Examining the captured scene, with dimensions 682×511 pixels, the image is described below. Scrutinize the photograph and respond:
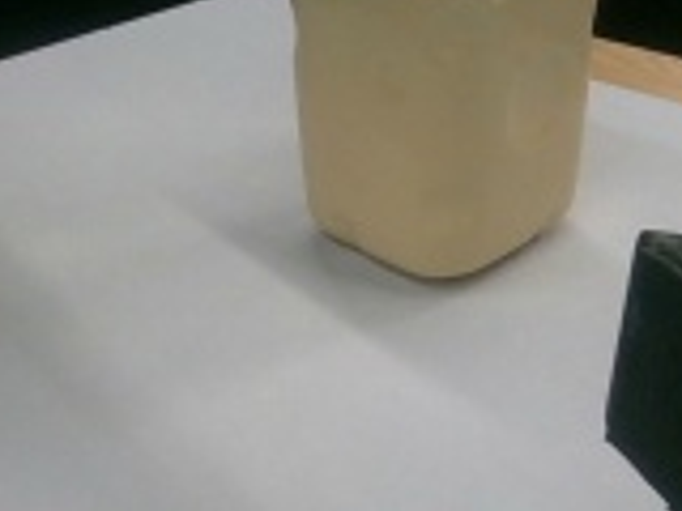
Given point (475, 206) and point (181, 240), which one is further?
point (181, 240)

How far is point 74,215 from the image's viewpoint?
406 millimetres

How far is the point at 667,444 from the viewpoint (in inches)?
3.75

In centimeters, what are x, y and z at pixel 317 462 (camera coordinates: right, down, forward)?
(-0.7, 5.9, 26.4)

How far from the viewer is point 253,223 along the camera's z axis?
391 millimetres

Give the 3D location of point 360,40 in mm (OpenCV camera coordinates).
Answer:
(5, -69, 307)

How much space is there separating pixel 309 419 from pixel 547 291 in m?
0.105

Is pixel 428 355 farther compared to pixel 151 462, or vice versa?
pixel 428 355

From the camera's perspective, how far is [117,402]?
0.292 meters

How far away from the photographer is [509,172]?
12.73 inches

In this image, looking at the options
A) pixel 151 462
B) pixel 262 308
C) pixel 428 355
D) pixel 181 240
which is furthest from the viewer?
pixel 181 240

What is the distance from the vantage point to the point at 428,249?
1.074ft

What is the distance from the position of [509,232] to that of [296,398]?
101 millimetres

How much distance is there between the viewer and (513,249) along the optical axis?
0.345 metres

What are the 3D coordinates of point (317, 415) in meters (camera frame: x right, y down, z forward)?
(-0.008, 0.049, 0.283)

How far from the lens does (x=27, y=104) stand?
0.530m

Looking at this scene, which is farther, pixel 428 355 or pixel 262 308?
pixel 262 308

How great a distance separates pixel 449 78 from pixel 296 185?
0.455ft

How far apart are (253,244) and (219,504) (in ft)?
0.473

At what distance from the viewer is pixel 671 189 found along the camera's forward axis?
39.6 centimetres

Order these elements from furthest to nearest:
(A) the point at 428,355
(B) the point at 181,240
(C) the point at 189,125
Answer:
(C) the point at 189,125
(B) the point at 181,240
(A) the point at 428,355

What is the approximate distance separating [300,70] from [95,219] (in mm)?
124
